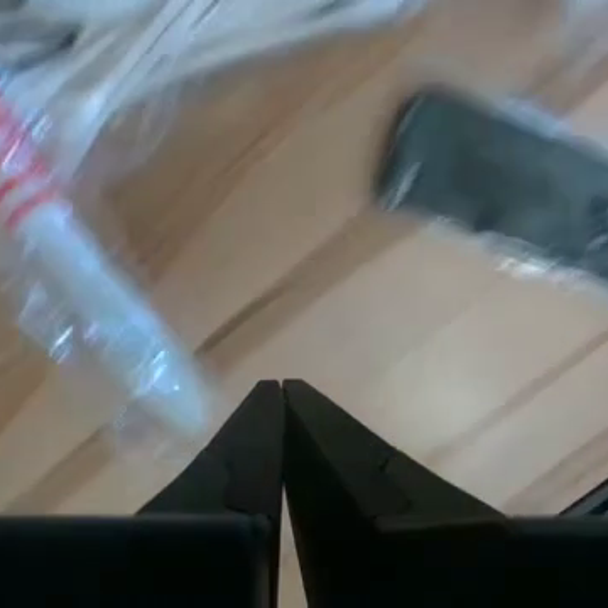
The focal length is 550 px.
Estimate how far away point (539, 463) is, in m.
0.182
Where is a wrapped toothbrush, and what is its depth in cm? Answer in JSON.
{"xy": [32, 228], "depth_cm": 11.9}
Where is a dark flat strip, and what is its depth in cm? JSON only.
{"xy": [570, 201], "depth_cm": 14.3}
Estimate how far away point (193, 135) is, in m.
0.119
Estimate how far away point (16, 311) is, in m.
0.127
